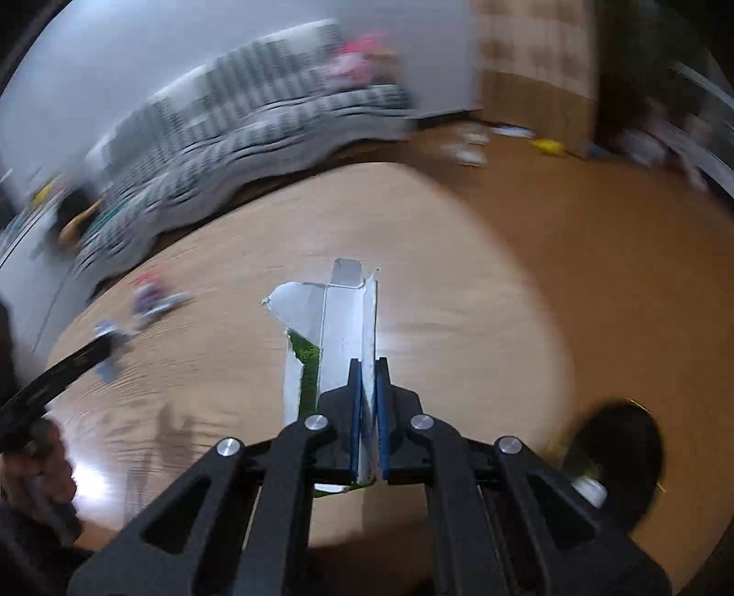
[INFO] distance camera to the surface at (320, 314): 136 millimetres.
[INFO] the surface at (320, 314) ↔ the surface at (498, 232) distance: 948 millimetres.
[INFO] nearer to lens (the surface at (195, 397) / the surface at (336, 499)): The surface at (336, 499).
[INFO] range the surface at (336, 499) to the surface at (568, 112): 1943 millimetres.
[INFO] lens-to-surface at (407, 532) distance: 141 millimetres.
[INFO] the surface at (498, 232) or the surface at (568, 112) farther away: The surface at (568, 112).
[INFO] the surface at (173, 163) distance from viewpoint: 1056 millimetres.
